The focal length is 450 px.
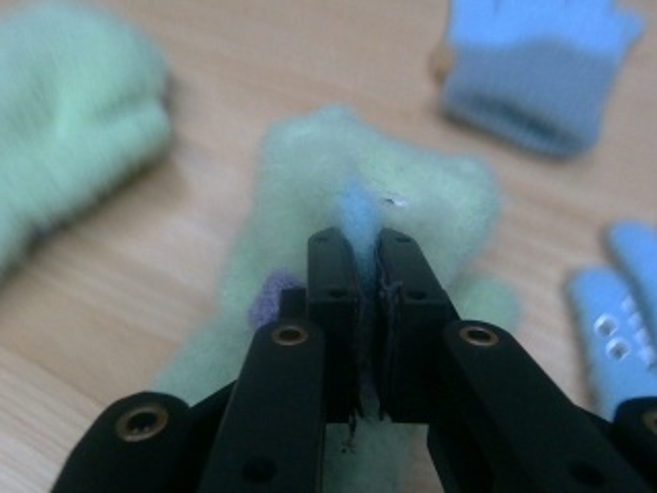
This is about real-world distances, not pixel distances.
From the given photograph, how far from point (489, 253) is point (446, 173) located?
0.053m

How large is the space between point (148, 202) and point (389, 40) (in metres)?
0.131

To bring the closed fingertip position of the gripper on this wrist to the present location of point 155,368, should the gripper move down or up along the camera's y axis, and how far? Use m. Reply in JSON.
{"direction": "down", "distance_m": 0.027}

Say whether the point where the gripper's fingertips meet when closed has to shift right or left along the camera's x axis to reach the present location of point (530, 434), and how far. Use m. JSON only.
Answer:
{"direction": "right", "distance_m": 0.018}

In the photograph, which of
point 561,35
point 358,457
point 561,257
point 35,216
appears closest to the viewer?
point 358,457

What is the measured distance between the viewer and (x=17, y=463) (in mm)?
105

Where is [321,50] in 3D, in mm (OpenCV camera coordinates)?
(-3, -86, 195)

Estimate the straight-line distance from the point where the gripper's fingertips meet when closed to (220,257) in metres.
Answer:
0.047

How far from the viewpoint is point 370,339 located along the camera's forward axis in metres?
0.084

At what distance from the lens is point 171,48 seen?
0.186 meters

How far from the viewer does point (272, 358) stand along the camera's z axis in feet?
0.212

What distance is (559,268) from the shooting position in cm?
15.0

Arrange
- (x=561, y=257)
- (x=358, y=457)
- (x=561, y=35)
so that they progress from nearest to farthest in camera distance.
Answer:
(x=358, y=457) → (x=561, y=257) → (x=561, y=35)

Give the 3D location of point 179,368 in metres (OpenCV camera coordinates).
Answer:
(-0.035, 0.029, 0.103)

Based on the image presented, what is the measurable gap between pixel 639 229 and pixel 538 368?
0.399ft

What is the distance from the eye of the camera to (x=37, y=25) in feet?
0.488

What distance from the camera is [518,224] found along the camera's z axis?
0.158 meters

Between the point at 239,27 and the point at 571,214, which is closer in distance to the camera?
the point at 571,214

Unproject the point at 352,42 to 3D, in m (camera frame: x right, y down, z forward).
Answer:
(0.010, -0.092, 0.200)

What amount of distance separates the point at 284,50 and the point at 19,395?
16.0 centimetres

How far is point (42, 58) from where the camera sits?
5.65 inches

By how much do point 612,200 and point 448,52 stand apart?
9.0 centimetres

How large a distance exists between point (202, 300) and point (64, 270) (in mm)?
43

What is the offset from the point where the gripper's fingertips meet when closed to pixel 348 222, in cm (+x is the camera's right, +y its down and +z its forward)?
(-0.1, -1.2, -1.4)

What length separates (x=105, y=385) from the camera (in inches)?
4.59

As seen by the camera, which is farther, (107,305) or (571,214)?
(571,214)

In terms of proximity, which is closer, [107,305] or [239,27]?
[107,305]
